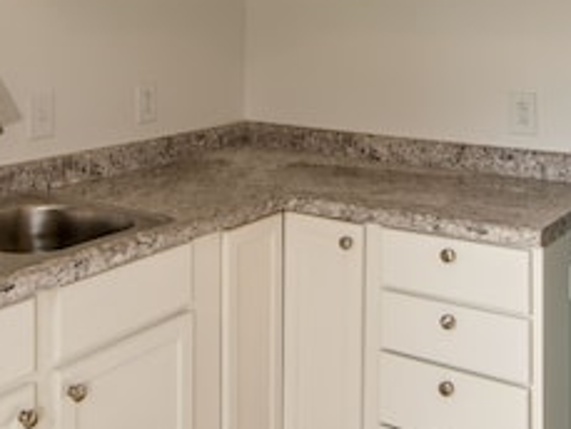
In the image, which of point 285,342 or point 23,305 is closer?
point 23,305

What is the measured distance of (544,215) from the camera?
6.56 ft

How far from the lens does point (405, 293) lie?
2.12 metres

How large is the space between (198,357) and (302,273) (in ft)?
1.25

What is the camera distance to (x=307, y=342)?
2.32 meters

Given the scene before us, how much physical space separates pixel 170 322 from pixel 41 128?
722 millimetres

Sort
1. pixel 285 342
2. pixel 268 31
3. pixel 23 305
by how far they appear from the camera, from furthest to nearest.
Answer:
pixel 268 31 > pixel 285 342 > pixel 23 305

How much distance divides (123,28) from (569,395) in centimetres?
164

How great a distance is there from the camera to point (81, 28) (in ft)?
7.86

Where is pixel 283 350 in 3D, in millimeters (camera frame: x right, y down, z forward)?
(-2, 365, 2357)

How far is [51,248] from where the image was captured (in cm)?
218

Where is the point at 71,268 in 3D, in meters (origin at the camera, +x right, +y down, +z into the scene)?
(-0.42, 0.10, 1.70)

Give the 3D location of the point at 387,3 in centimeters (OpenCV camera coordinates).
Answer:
(34, -70, 266)

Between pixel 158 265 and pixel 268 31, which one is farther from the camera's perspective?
pixel 268 31

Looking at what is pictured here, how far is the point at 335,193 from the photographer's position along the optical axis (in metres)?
2.30

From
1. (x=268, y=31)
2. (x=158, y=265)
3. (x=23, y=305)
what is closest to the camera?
(x=23, y=305)

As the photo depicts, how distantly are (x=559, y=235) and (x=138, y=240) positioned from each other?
3.28 feet

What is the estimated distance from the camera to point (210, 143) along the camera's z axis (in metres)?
2.90

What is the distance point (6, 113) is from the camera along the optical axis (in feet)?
7.29

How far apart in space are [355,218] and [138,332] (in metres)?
0.62

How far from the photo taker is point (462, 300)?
2.03m

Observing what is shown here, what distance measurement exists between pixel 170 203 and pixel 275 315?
43 centimetres
